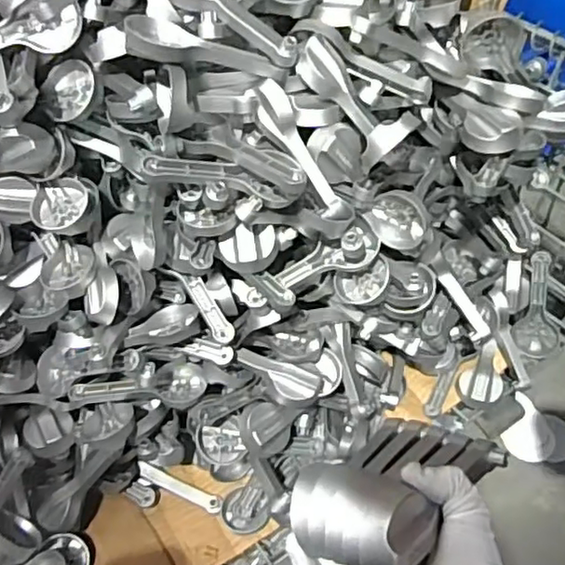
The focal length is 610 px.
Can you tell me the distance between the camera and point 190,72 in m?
0.544

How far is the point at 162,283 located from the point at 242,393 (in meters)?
0.148

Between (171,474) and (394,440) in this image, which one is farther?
(171,474)

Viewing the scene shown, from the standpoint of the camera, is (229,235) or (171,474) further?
(171,474)

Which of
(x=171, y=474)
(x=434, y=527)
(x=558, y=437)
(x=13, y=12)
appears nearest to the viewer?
(x=434, y=527)

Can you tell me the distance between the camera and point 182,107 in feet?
1.666

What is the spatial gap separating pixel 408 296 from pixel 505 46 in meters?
0.268

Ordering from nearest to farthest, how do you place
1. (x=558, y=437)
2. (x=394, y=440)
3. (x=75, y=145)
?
(x=394, y=440) < (x=75, y=145) < (x=558, y=437)

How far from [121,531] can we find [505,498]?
1.640 ft

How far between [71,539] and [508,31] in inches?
27.64

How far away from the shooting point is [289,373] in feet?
2.125

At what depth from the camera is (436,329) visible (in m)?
0.697

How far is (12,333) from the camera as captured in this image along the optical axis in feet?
2.065

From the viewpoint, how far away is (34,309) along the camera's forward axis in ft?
1.985

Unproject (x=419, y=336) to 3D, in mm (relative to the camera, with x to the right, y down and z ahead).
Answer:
(156, 62, 709)

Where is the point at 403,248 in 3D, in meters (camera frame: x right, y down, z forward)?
(0.116, -0.033, 0.596)

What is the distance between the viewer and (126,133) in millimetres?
584

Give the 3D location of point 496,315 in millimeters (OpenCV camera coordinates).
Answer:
(267, 41, 780)

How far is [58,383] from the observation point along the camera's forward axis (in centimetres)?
65.3

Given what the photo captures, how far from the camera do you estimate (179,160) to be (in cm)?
52.6

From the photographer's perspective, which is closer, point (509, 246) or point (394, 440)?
point (394, 440)

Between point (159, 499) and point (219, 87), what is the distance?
18.77 inches

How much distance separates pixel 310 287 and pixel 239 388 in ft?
0.453
